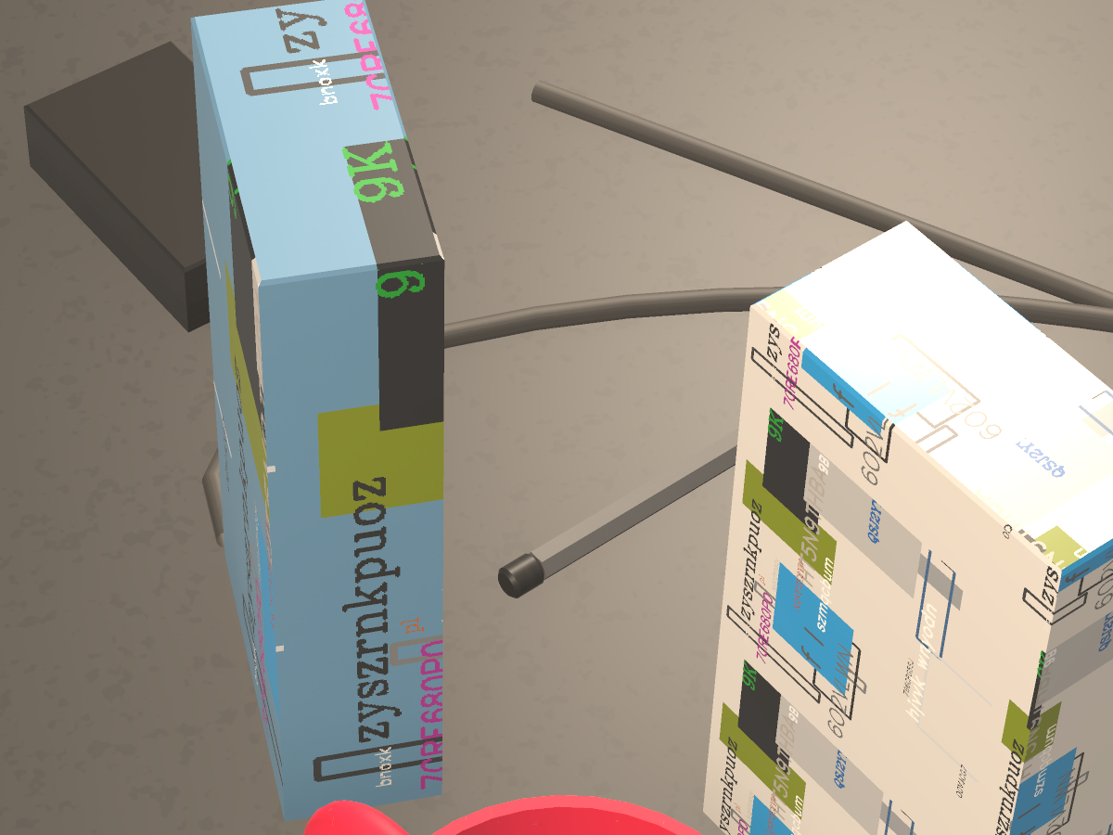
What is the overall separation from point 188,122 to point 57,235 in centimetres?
4.7

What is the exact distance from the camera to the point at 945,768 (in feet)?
2.310

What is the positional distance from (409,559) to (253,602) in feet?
0.207

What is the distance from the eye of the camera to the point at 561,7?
1.005 metres

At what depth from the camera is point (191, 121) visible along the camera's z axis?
0.931 metres

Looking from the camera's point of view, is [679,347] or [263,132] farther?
[679,347]

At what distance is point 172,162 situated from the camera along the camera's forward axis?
36.21 inches

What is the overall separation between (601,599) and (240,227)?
19.2 centimetres

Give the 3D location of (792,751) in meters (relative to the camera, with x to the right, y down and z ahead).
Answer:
(0.051, 0.073, 0.755)

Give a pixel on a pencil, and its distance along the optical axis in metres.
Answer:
(618, 518), 0.858 metres

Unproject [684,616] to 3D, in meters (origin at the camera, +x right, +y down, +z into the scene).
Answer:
(0.031, 0.048, 0.846)

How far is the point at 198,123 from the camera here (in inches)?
29.45

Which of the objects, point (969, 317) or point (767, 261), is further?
point (767, 261)

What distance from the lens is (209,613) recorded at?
0.843m

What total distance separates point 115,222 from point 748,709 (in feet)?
0.818

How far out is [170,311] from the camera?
2.992 ft

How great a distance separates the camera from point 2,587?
847mm

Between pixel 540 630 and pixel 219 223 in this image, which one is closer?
pixel 219 223
